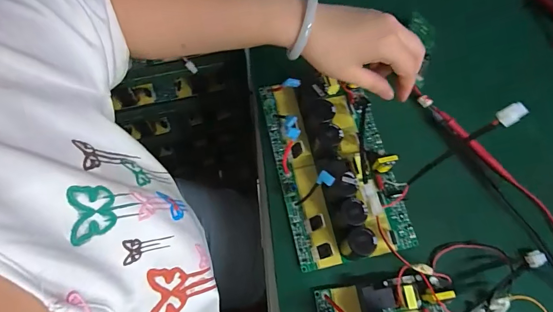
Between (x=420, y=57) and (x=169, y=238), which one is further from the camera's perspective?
(x=420, y=57)

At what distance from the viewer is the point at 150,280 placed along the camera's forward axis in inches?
10.21

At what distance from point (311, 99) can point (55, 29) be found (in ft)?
0.846

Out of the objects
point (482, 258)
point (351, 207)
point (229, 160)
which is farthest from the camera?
point (229, 160)

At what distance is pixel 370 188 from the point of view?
0.383m

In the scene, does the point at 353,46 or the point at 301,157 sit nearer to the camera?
the point at 353,46

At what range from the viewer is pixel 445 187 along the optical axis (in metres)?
0.432

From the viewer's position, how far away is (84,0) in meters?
0.283

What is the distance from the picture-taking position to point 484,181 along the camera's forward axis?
42.7cm

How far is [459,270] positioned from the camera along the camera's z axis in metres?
0.386

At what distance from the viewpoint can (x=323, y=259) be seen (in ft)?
1.265

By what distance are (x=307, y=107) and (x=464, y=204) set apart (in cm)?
22.9

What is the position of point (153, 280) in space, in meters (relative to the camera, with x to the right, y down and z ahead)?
(-0.094, 0.095, 0.260)

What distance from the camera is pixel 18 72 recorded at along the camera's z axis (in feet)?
0.720

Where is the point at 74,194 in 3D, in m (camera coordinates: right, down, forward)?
(-0.128, 0.025, 0.217)

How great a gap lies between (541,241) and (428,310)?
160 mm

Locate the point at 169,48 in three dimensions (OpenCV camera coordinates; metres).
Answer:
(-0.111, -0.110, 0.352)

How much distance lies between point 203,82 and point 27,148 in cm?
49.9

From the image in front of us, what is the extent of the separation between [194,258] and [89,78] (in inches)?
6.73

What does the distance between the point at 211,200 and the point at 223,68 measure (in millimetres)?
261

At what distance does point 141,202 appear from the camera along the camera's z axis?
0.259 metres

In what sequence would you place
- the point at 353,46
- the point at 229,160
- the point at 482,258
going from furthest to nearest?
the point at 229,160
the point at 482,258
the point at 353,46

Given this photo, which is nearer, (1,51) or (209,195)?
(1,51)
